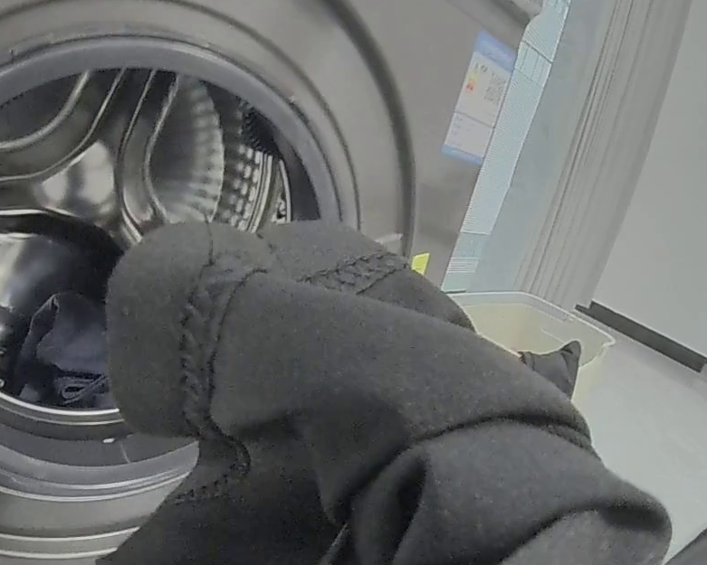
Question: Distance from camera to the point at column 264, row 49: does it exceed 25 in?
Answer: no

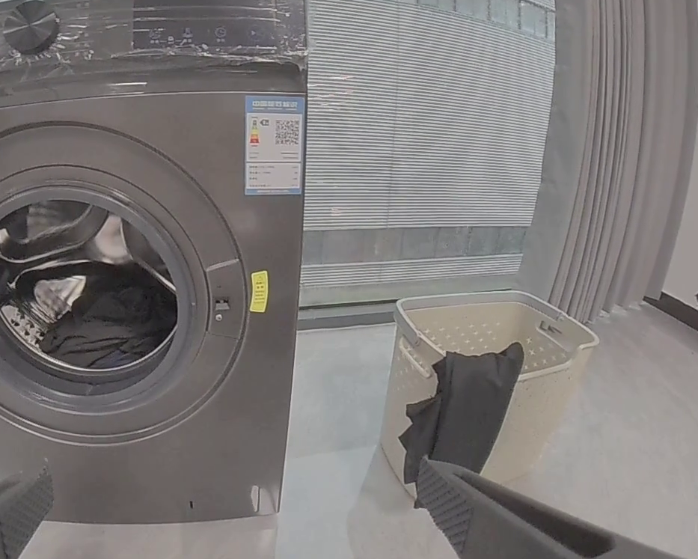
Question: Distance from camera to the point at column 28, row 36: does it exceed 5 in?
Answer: yes

